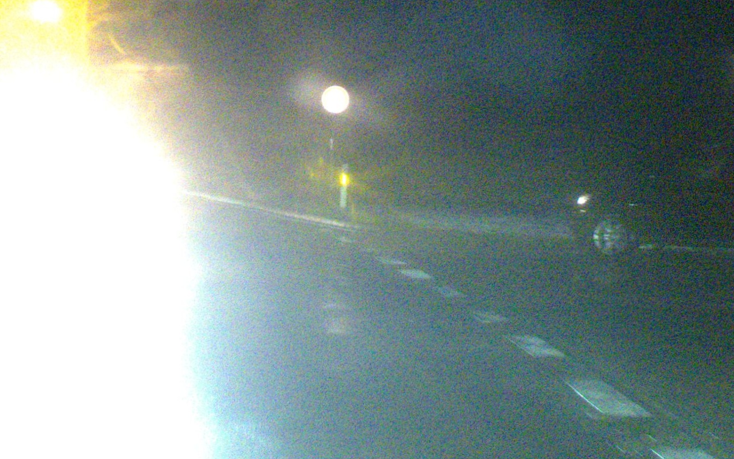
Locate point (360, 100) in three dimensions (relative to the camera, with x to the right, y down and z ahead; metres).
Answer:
(-0.15, -2.91, 44.87)

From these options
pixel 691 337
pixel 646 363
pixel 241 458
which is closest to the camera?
pixel 241 458

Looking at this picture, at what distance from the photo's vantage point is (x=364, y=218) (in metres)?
45.0

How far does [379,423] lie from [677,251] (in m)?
16.3

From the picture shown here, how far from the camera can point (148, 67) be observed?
70829mm

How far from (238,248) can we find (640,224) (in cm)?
1877

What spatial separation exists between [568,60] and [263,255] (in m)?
33.1

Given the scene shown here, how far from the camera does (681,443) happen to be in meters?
10.6

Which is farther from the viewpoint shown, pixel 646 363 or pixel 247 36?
pixel 247 36

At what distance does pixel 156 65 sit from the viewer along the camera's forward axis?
233 feet

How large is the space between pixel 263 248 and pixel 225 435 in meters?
34.1

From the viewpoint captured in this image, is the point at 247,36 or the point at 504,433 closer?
the point at 504,433

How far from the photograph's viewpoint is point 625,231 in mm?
27340

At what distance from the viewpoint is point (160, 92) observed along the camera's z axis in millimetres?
69038

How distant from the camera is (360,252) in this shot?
44973 mm

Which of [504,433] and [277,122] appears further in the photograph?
[277,122]

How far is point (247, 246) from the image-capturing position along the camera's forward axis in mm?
44860

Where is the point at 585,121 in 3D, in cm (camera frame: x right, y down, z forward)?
(633, -311, 5748)

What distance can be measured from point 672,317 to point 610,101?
39.7 metres

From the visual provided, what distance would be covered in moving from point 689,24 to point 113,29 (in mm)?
45661

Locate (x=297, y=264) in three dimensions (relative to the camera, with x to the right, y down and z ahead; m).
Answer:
(-1.57, 0.80, 44.96)

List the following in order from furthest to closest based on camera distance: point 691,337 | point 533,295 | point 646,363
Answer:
point 533,295 → point 691,337 → point 646,363

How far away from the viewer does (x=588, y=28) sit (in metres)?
75.1
